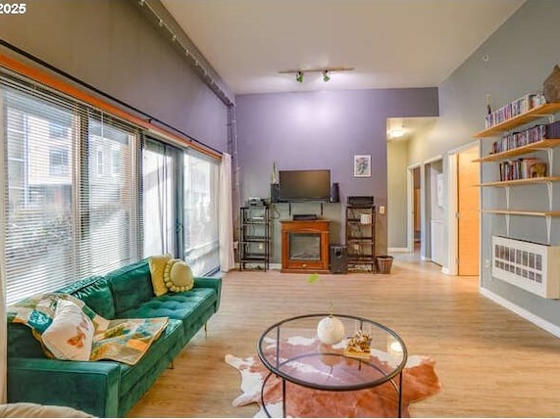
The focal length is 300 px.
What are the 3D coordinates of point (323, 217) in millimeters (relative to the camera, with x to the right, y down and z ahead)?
(853, 163, 5826)

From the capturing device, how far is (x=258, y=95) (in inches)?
237

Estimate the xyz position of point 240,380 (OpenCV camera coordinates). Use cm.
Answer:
(-28, 123, 216)

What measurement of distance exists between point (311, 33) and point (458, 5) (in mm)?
1684

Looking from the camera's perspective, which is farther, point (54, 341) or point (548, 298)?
point (548, 298)

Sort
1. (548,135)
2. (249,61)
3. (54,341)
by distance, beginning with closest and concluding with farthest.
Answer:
1. (54,341)
2. (548,135)
3. (249,61)

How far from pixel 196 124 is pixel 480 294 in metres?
4.69

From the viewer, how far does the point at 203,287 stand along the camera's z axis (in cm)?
307

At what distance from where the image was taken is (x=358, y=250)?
574cm

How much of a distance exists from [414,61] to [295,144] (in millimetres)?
2453

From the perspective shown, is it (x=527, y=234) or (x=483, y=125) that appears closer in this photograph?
(x=527, y=234)

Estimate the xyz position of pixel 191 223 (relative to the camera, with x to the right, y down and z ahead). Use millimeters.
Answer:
(-1308, 212, 4545)

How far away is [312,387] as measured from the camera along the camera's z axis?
1.49 m

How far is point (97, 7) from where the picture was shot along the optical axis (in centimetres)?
252

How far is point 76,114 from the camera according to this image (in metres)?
2.42

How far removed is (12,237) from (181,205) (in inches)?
89.5

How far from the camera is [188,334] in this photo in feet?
7.88

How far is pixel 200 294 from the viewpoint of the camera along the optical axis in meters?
2.85

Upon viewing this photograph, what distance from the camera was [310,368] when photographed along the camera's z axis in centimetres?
183

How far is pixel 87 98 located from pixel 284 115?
4.00 metres

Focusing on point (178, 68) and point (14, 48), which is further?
point (178, 68)

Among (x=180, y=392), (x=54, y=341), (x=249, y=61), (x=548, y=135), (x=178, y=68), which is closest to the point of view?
(x=54, y=341)

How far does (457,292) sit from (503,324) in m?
1.13
